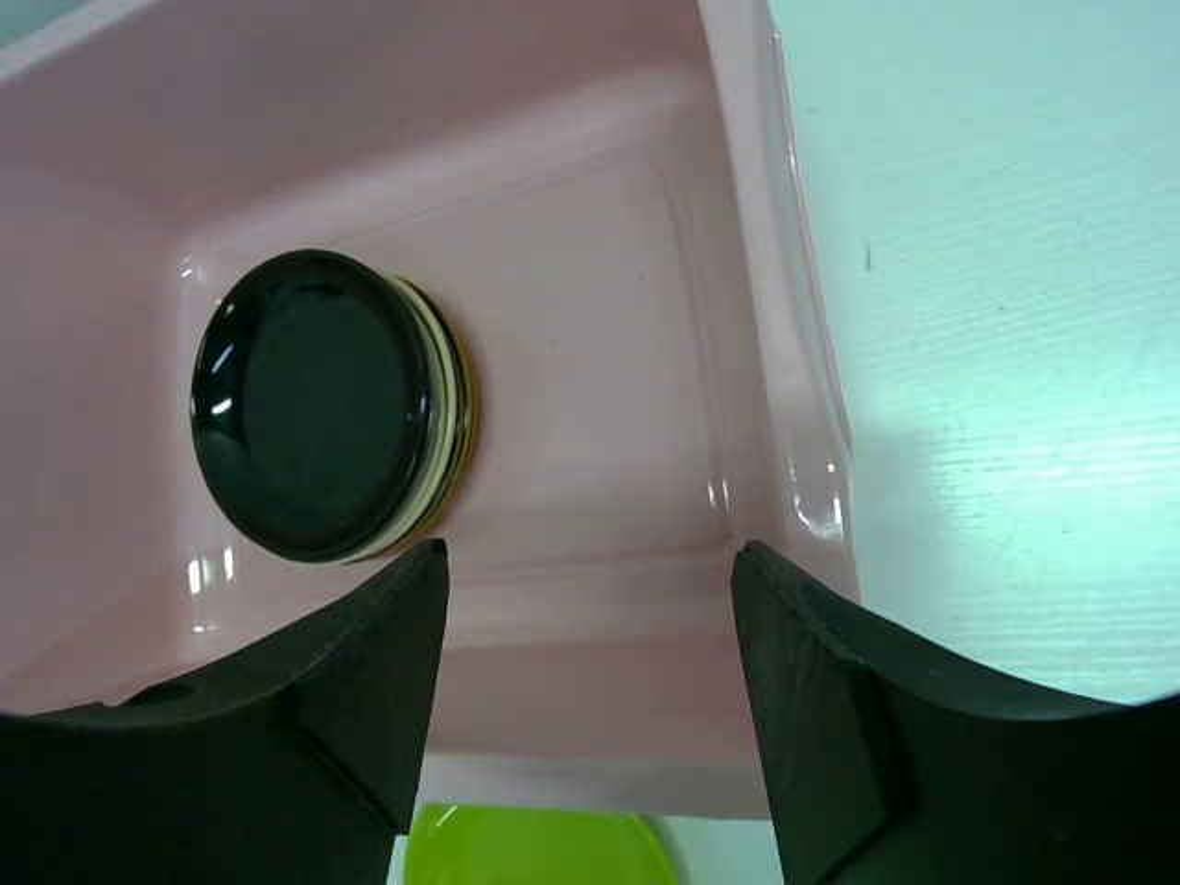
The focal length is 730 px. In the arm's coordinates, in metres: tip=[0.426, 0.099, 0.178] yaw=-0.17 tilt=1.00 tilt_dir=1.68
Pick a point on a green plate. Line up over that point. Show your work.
Green plate: pixel (461, 843)
Where the gripper would land: (763, 534)
Error right in the image ≈ -0.154 m
Error up in the image ≈ -0.156 m
Image right, in the arm's axes = (cos(yaw), sin(yaw)) = (cos(-0.17), sin(-0.17)) = (0.986, -0.169)
Image up, in the arm's axes = (-sin(yaw), cos(yaw)) = (0.169, 0.986)
Move = error right * image right + error up * image up = -0.154 * (0.986, -0.169) + (-0.156) * (0.169, 0.986) = (-0.178, -0.128) m
Goal = tip + move = (0.426, 0.099) + (-0.178, -0.128) = (0.248, -0.029) m
Length of the move = sqrt((-0.178)^2 + (-0.128)^2) = 0.219 m
Lined up already (within 0.02 m)? 0.219 >= 0.02, so no
